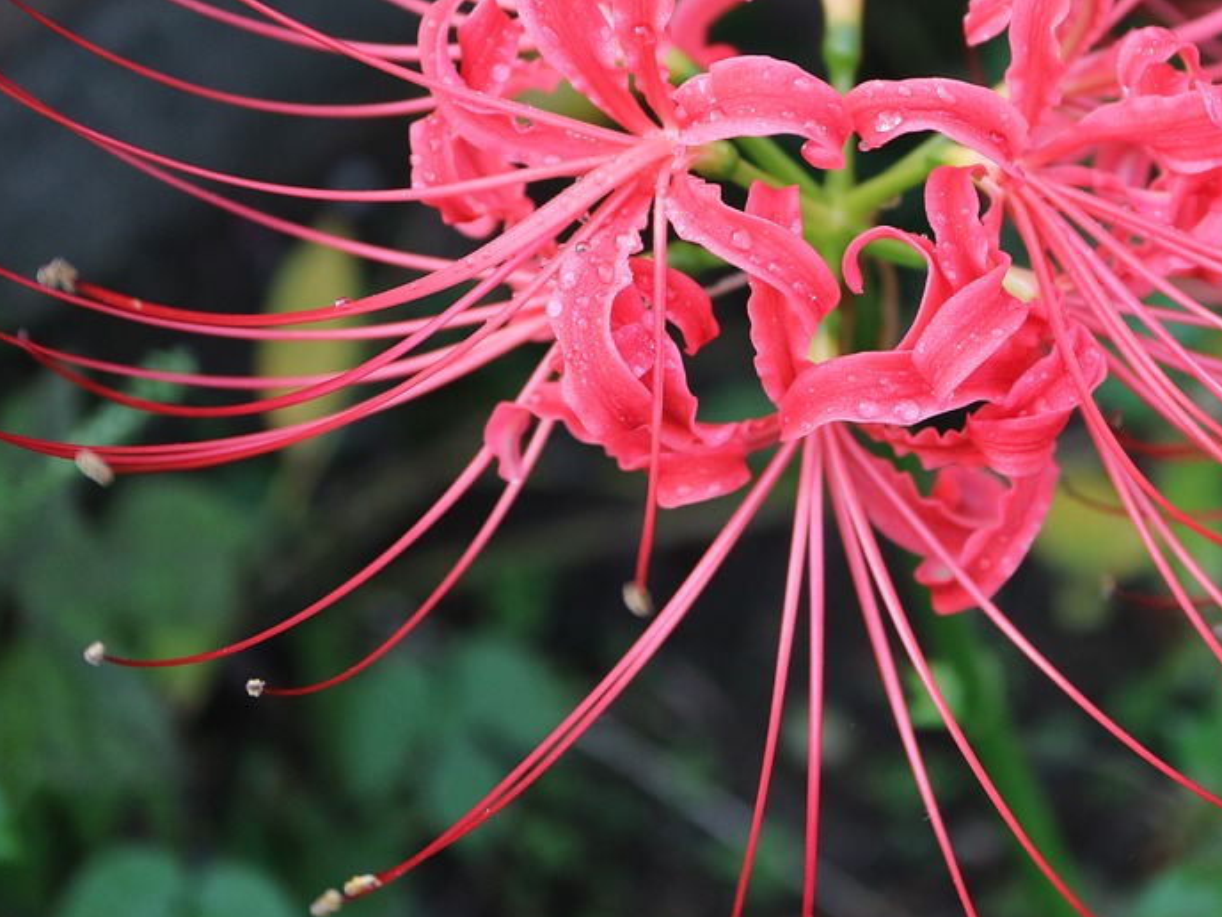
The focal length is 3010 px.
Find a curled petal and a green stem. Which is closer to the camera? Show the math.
Curled petal: at (633, 370), depth ≈ 30.5 cm
Green stem: at (1006, 759), depth ≈ 35.7 cm
Depths: 30.5 < 35.7
Answer: curled petal
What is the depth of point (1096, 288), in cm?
31.5
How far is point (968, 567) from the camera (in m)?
0.319
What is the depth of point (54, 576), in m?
0.447
